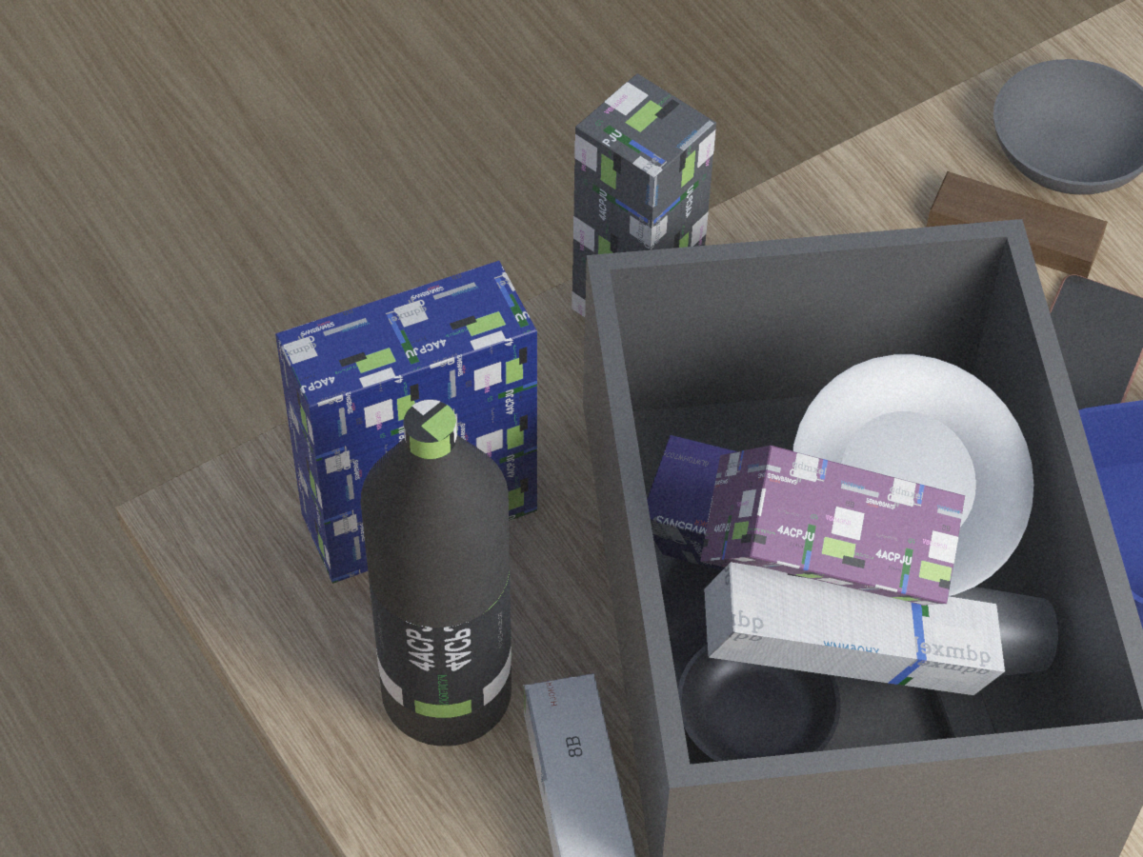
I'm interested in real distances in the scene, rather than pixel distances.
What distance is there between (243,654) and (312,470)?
15.0 cm

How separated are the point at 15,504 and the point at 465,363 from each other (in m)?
1.349

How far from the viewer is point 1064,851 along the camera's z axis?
1.528 metres

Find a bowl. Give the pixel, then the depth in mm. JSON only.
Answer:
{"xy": [756, 708], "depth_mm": 1603}

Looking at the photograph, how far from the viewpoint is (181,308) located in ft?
9.533

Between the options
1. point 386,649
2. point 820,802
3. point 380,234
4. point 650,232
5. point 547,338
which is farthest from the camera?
point 380,234

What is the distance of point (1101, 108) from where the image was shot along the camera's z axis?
1.911 metres

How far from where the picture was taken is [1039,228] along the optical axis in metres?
1.826

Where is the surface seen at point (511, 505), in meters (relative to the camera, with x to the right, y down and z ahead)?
(-0.042, 0.054, 1.679)

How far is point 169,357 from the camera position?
2863 mm

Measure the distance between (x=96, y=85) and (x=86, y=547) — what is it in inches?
28.06

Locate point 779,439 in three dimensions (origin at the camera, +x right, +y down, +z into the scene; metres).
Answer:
(0.151, 0.008, 1.735)

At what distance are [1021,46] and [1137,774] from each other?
1.889 meters

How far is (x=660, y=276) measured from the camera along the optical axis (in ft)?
5.322

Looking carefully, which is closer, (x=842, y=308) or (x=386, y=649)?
(x=386, y=649)

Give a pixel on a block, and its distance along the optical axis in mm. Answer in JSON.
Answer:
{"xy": [1043, 221], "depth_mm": 1830}

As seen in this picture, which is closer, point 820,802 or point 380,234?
point 820,802

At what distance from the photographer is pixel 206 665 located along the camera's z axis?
2622 millimetres

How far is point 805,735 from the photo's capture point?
1.589 meters
